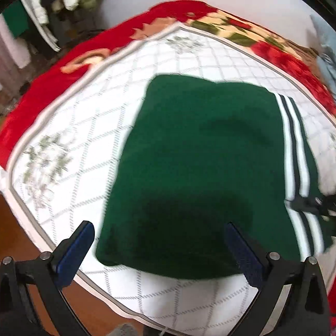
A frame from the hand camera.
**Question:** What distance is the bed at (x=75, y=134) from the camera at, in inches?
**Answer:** 10.5 inches

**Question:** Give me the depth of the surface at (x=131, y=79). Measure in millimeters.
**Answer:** 341 millimeters

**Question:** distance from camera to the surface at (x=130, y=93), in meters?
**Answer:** 0.318 meters

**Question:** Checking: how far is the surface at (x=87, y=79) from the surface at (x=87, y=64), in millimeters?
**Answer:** 82 millimeters

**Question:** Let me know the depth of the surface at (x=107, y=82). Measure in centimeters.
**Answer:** 33.6 centimeters

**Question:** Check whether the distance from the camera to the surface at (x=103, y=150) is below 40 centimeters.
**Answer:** yes

